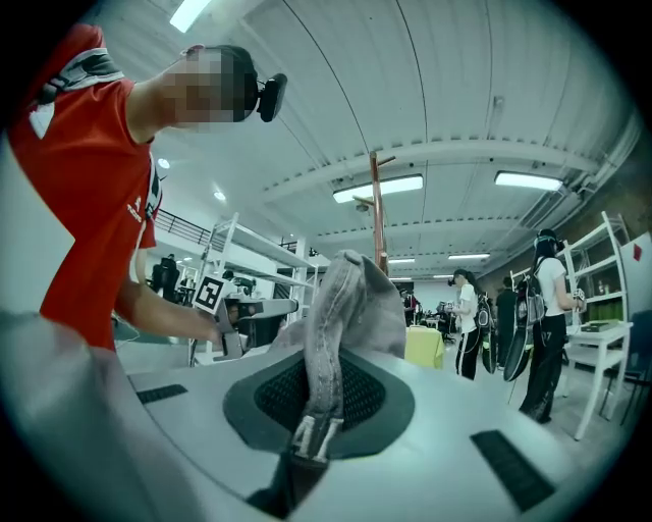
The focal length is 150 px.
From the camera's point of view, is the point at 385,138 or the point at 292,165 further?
the point at 292,165

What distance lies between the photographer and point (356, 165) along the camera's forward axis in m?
1.71

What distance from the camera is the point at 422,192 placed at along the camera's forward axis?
2.14m

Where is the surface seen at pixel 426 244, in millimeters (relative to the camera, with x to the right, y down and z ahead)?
(2729, -503, 3807)

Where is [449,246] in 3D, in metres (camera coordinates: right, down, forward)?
(3.487, -0.462, 3.701)

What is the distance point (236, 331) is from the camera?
24.5 centimetres

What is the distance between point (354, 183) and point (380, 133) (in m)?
0.87

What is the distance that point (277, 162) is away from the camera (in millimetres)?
1925

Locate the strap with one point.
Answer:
[324,367]

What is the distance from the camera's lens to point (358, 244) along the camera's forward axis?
4.38 m

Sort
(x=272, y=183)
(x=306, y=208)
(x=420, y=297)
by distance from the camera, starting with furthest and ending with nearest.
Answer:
1. (x=420, y=297)
2. (x=306, y=208)
3. (x=272, y=183)

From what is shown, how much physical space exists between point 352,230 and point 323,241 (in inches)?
32.88

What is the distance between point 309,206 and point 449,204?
263.4 centimetres

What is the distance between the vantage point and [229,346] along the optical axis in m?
0.24

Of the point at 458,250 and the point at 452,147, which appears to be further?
the point at 458,250

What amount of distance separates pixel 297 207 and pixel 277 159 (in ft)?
3.72

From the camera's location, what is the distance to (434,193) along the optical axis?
6.879 ft

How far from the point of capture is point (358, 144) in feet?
5.14
